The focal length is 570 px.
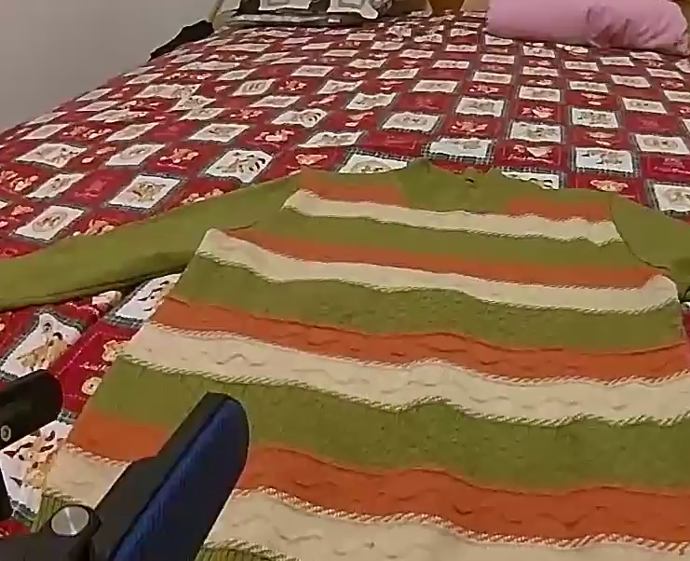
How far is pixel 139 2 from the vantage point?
2.256 m

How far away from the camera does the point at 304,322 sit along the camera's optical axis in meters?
0.430

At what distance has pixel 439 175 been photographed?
646mm

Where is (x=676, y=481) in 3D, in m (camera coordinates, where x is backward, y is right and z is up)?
(-0.267, 0.177, -0.118)

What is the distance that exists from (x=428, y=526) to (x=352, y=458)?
2.60 inches

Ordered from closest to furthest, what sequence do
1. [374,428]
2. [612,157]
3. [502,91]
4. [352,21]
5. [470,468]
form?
[470,468], [374,428], [612,157], [502,91], [352,21]

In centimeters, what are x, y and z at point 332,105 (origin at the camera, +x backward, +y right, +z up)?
(-94.0, -2.7, 29.2)

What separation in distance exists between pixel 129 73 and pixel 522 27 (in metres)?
1.049

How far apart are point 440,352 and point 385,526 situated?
0.452 ft

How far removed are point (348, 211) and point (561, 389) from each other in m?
0.311

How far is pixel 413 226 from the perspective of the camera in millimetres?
552

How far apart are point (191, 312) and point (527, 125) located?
587mm

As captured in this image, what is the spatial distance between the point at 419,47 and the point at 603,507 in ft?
4.133

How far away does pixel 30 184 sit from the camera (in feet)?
2.576

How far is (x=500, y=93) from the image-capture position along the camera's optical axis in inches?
36.29

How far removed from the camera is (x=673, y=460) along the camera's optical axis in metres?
0.277

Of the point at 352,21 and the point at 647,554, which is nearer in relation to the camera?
the point at 647,554

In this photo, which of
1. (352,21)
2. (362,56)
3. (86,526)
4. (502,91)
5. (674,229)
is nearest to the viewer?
(86,526)

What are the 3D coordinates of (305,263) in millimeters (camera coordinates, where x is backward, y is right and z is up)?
(-500, -34, 15)

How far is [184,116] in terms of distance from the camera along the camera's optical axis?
3.119 ft

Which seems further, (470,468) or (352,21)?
(352,21)

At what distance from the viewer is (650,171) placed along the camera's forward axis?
2.070ft

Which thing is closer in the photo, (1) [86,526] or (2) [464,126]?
(1) [86,526]
